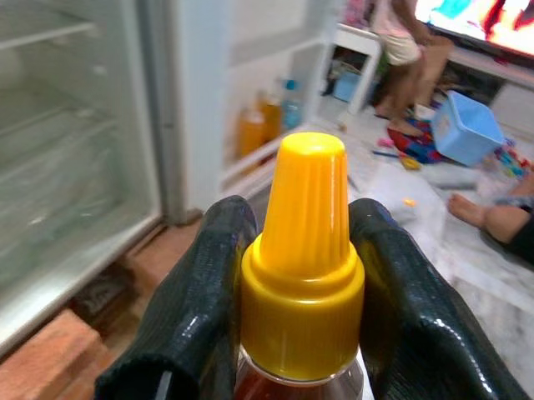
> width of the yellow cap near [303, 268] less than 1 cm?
No.
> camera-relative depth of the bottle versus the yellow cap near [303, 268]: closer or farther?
farther
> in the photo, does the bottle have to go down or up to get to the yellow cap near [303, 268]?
down
